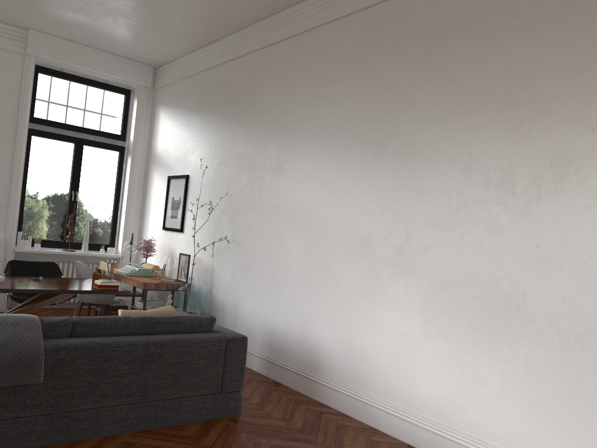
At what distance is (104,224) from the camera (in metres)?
8.44

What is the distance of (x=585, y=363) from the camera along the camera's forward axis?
306 cm

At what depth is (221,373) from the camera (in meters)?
4.08

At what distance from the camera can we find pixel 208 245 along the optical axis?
20.7 feet

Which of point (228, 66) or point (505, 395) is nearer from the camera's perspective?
point (505, 395)

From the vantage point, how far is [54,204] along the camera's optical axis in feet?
26.1

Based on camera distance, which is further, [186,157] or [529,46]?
[186,157]

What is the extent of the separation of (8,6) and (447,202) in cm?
605

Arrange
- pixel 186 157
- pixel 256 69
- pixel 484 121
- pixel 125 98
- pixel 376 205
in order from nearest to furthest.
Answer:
pixel 484 121 → pixel 376 205 → pixel 256 69 → pixel 186 157 → pixel 125 98

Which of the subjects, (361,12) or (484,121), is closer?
(484,121)

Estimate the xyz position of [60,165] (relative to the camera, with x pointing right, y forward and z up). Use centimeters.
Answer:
(-367, 797, 107)

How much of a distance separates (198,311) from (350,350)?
95.4 inches

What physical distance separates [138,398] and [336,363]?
180 centimetres

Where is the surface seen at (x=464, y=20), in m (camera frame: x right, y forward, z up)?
(1.26, 3.92, 1.63)

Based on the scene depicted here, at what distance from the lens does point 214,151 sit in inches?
267

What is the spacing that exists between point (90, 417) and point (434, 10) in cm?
397

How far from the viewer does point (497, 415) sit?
136 inches

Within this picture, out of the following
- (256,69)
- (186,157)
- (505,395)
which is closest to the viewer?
(505,395)

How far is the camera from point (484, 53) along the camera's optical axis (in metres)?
3.77

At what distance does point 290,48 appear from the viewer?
5.65 metres

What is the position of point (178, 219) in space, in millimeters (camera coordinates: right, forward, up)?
(-1710, 7379, 224)

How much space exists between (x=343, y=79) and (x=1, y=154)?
512cm

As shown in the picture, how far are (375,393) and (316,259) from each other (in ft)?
4.50
